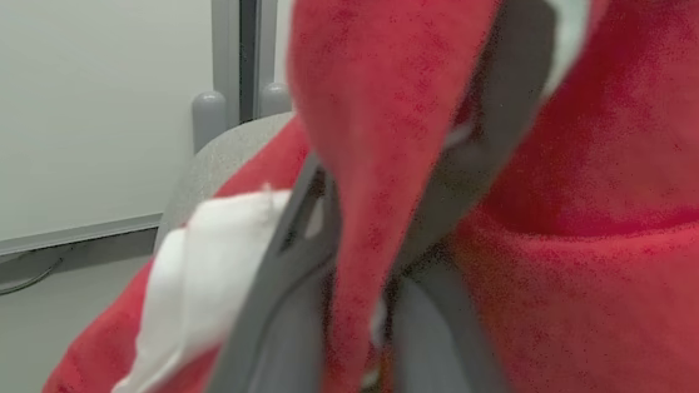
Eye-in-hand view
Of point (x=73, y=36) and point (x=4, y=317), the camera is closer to point (x=73, y=36).
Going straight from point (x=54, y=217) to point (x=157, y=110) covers 17.5cm.
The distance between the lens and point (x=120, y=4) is 60.2cm.
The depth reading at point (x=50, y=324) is 72.6cm.
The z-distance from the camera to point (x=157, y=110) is 68.9cm.
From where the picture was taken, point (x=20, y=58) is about 59.8cm away.
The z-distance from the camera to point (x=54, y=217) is 71.8cm.
